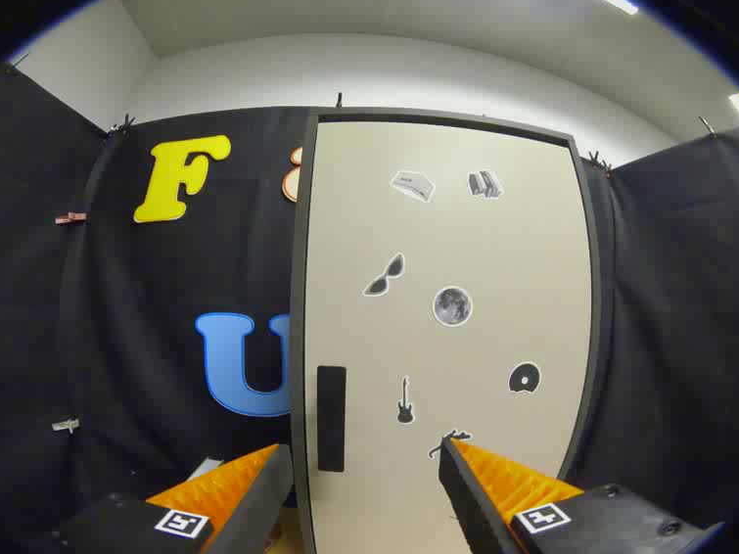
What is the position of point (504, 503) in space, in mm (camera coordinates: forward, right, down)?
(75, 47, 87)

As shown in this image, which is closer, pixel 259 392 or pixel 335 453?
pixel 335 453

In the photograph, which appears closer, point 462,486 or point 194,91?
point 462,486

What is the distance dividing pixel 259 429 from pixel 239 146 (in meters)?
0.951

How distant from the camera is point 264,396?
0.742 metres

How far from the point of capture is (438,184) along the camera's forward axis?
348mm

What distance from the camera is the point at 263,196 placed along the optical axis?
2.794 feet

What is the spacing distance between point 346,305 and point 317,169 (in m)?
0.182

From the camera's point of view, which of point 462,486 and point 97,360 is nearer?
point 462,486

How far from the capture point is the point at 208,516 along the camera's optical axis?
6.7cm

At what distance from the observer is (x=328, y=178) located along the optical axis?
34.8cm

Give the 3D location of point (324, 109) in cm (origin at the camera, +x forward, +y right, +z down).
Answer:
(36.6, -5.7, -25.5)

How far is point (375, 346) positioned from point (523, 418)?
20.0cm

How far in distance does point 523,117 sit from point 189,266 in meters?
1.413

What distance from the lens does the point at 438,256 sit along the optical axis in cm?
33.4

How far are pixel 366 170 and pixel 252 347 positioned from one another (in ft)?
2.038

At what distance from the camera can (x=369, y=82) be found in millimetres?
1074

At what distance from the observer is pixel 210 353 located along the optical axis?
748mm

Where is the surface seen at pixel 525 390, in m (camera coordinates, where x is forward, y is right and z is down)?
(0.310, 0.177, 0.141)

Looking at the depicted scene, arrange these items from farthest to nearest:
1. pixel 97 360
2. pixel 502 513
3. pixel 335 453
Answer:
pixel 97 360 → pixel 335 453 → pixel 502 513

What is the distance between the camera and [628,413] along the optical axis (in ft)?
2.303

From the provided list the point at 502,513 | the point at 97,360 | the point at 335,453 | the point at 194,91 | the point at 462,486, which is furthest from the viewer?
the point at 194,91

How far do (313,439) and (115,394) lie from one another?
784 millimetres
